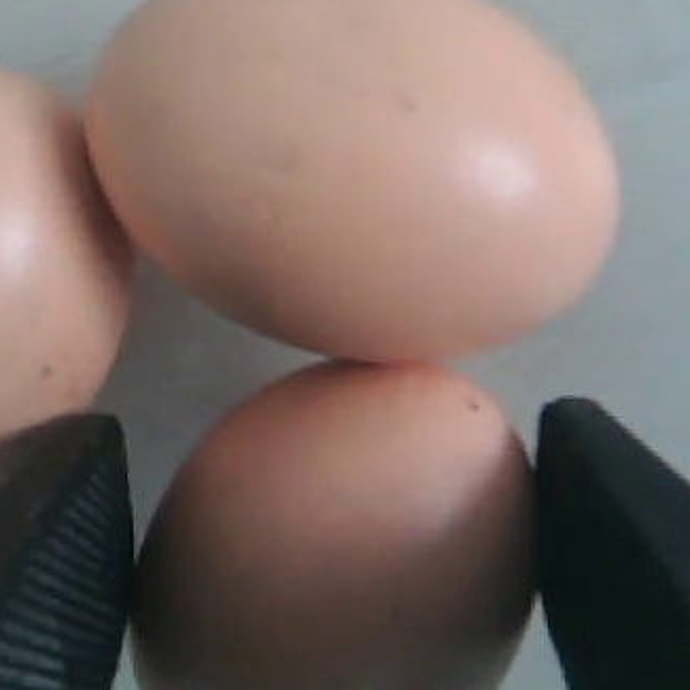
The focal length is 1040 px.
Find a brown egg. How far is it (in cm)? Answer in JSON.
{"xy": [340, 574], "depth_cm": 9.8}
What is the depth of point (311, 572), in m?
0.098
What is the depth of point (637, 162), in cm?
14.0
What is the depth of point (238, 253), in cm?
10.1
